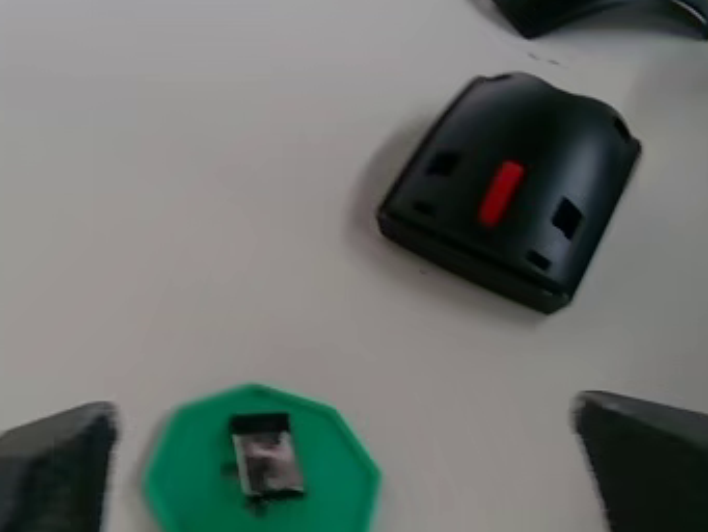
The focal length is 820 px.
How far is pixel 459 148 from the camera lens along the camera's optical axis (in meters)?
0.237

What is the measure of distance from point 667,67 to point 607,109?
0.407ft

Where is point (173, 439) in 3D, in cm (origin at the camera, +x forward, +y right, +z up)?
(16.6, -3.8, -3.7)

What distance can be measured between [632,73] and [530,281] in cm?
16.9

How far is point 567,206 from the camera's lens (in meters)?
0.228

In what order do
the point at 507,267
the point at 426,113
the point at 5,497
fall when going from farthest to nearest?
1. the point at 426,113
2. the point at 507,267
3. the point at 5,497

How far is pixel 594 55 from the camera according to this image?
0.356 metres

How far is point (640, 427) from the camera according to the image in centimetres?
8.9

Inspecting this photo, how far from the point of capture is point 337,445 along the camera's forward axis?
0.568 feet

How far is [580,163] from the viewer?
234 mm

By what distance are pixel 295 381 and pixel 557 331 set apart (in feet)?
0.249

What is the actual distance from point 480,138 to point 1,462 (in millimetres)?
189

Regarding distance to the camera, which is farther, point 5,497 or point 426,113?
point 426,113

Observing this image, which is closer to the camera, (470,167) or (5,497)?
(5,497)

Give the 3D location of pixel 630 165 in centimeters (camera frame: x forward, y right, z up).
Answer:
(25.0, 8.1, 2.9)

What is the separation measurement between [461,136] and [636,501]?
0.165 metres

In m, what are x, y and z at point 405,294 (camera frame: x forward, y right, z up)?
(0.222, 0.014, -0.008)

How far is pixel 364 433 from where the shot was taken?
18.2 cm

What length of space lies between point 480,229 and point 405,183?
0.090 feet

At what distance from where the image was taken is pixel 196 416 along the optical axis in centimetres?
17.1

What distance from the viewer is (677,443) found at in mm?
81

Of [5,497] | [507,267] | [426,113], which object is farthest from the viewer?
[426,113]

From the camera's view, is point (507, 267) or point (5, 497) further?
point (507, 267)
